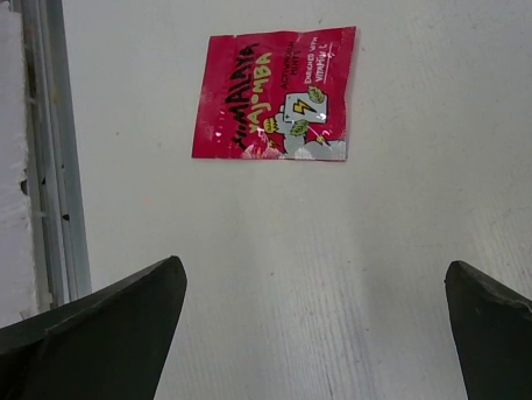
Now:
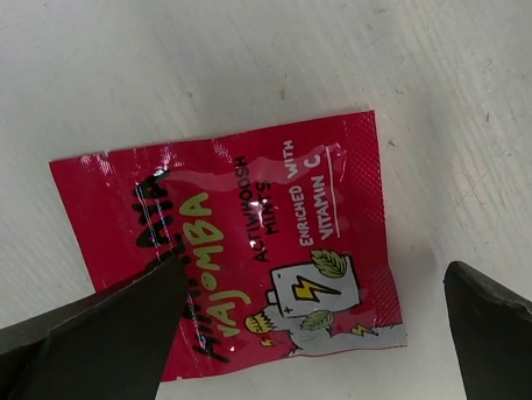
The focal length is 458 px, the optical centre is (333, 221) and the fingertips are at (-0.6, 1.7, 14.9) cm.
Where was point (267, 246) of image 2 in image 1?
[289, 80]
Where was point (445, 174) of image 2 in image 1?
[386, 67]
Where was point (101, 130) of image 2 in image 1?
[238, 26]
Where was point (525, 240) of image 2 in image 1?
[423, 109]
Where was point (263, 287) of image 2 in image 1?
[279, 102]
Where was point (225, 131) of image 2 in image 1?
[290, 30]
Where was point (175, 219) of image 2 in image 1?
[252, 66]
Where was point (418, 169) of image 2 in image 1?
[373, 63]
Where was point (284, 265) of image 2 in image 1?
[294, 91]
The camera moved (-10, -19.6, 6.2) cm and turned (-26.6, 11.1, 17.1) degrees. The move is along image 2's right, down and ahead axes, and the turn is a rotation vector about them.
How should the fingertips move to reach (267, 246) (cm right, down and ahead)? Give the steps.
Same point in image 1: (289, 80)
Lens distortion: small
With the camera's turn undone = (289, 80) rotated by (26.6, -11.1, -17.1) degrees = (71, -186)
Disparity in y = -186 - 246 = -432 px
Pixels from centre = -186 - 221 = -407 px
Depth = (focal length * move down - pixels from centre * move ahead) / disparity = (458 * (-19.6) - (-407) * 6.2) / (-432) = (-8976.8 - (-2523.4)) / (-432) = -6453.4 / (-432) = 14.9 cm
Right of the camera = (x - centre x) * depth / focal length = (267 - 333) * 14.9 / 458 = -2.1 cm
Down from the camera = (y - centre y) * depth / focal length = (246 - 221) * 14.9 / 458 = 0.8 cm
Offset = (right, down, depth) - fingertips = (-2.1, 0.8, 14.9) - (-0.6, 1.7, 14.9) = (-1.5, -0.9, 0.0) cm
Would the fingertips close on that exact spot? maybe
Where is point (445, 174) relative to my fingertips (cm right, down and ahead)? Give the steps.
Same point in image 1: (386, 67)
Lens distortion: small
With the camera's turn undone = (386, 67) rotated by (26.6, -11.1, -17.1) degrees = (195, -237)
Disparity in y = -237 - 174 = -411 px
Pixels from centre = -237 - 221 = -458 px
Depth = (focal length * move down - pixels from centre * move ahead) / disparity = (458 * (-19.6) - (-458) * 6.2) / (-411) = (-8976.8 - (-2839.6)) / (-411) = -6137.2 / (-411) = 14.9 cm
Right of the camera = (x - centre x) * depth / focal length = (445 - 333) * 14.9 / 458 = 3.6 cm
Down from the camera = (y - centre y) * depth / focal length = (174 - 221) * 14.9 / 458 = -1.5 cm
Offset = (right, down, depth) - fingertips = (3.6, -1.5, 14.9) - (-0.6, 1.7, 14.9) = (4.2, -3.2, 0.0) cm
Would the fingertips close on that exact spot? no
